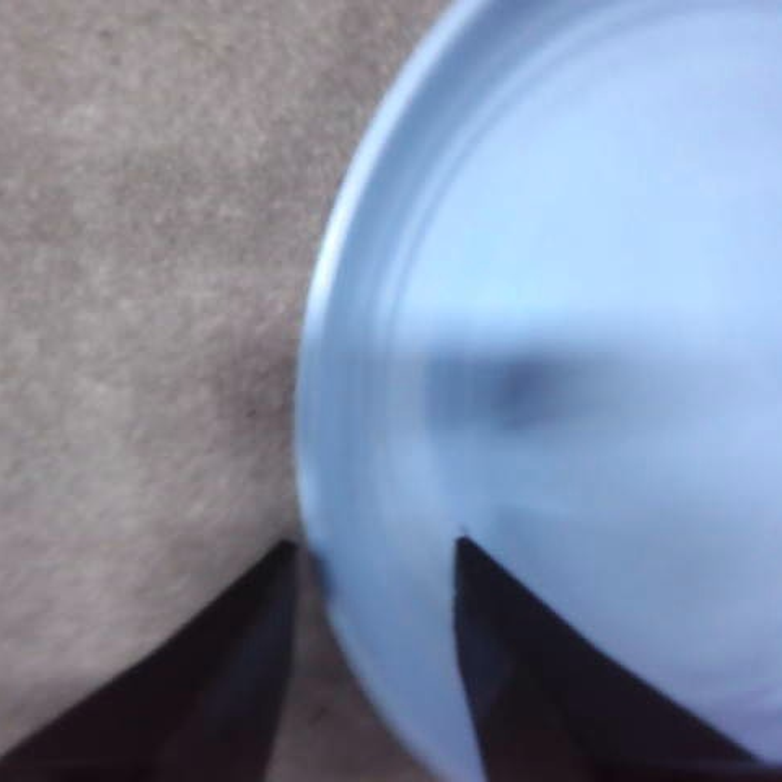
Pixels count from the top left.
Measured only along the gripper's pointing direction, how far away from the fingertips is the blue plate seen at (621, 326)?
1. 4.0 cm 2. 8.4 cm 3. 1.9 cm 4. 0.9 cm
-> 1
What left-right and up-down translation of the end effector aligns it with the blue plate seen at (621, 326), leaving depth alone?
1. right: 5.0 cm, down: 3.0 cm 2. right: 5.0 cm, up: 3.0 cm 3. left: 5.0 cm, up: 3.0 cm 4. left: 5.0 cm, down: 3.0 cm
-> 2
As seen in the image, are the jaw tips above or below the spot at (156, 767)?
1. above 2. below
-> 1
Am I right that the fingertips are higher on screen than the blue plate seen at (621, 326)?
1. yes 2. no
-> 2
